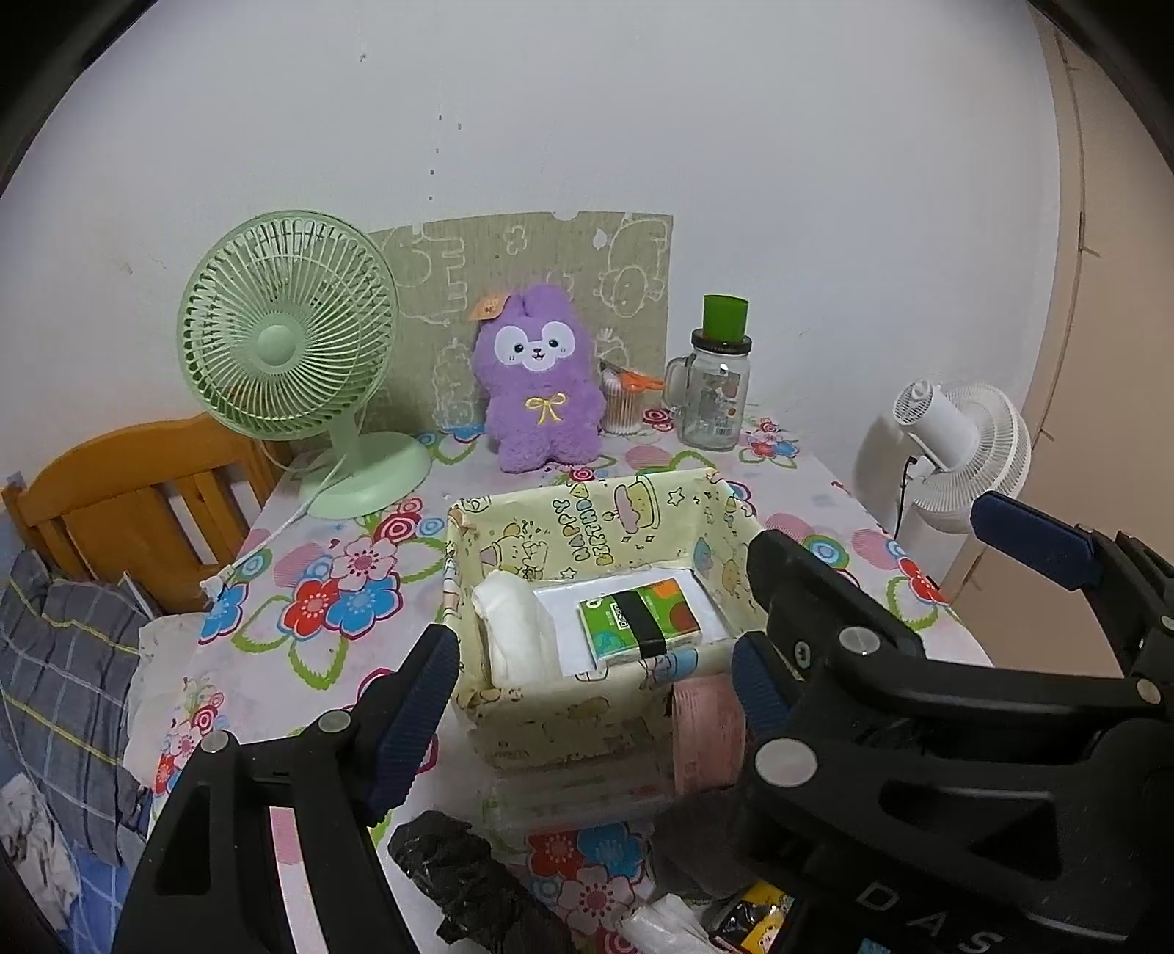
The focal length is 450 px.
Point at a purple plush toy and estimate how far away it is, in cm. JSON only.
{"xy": [532, 356], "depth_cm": 47.2}
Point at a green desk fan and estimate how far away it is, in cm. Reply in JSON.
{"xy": [291, 310], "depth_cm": 27.3}
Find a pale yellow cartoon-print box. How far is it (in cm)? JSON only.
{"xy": [674, 518], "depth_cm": 33.8}
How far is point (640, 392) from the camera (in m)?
0.55
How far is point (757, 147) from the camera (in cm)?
43.1
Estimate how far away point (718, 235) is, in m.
0.51
